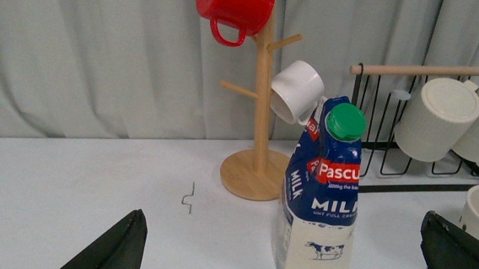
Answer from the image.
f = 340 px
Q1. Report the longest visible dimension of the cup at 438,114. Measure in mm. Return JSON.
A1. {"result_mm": 127}

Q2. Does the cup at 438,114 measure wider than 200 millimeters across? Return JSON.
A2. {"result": false}

